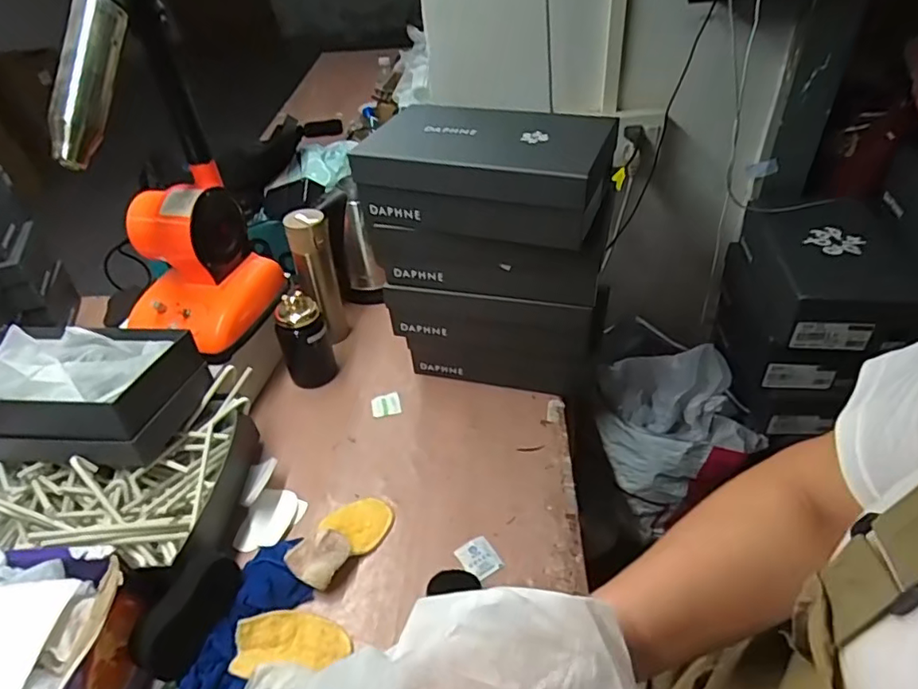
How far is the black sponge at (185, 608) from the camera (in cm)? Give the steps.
Edges: (227, 555), (147, 672)
Physical size: about 15.1 cm
Size in pixels = sqrt((227 - 147)^2 + (672 - 555)^2) = 142 px
Focal length: about 570 px
Distance = focal length * physical size / size in pixels = 570 * 15.1 / 142 = 60.6 cm
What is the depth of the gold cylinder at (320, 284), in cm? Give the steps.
Edges: (302, 209), (331, 343)
Physical size: about 23.2 cm
Size in pixels = sqrt((331 - 302)^2 + (343 - 209)^2) = 137 px
Distance = focal length * physical size / size in pixels = 570 * 23.2 / 137 = 96.5 cm
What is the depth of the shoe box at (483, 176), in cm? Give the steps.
Edges: (348, 160), (608, 181)
Physical size: about 33.3 cm
Size in pixels = sqrt((608 - 348)^2 + (181 - 160)^2) = 261 px
Distance = focal length * physical size / size in pixels = 570 * 33.3 / 261 = 72.7 cm
